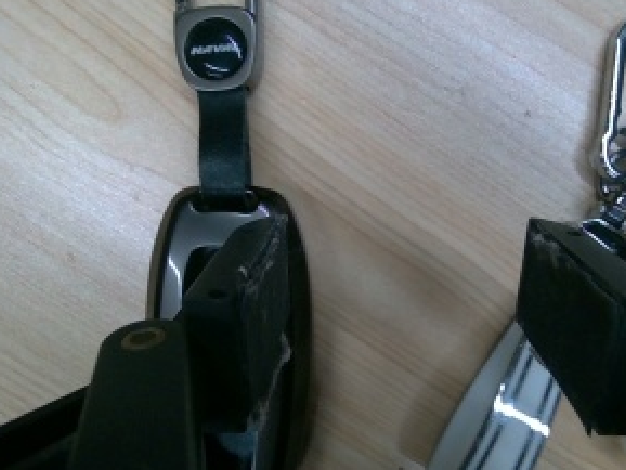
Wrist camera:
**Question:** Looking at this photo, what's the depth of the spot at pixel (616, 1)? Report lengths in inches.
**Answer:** 4.6 inches

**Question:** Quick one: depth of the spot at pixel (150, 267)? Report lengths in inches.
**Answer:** 4.9 inches

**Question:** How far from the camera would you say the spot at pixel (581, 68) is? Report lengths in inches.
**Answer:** 4.7 inches

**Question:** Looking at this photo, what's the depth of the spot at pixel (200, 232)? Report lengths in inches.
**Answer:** 4.8 inches

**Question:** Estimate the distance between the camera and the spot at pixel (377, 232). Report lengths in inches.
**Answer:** 5.1 inches

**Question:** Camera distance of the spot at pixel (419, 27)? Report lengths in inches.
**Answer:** 4.9 inches

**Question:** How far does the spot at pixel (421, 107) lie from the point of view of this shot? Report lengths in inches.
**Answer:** 4.9 inches

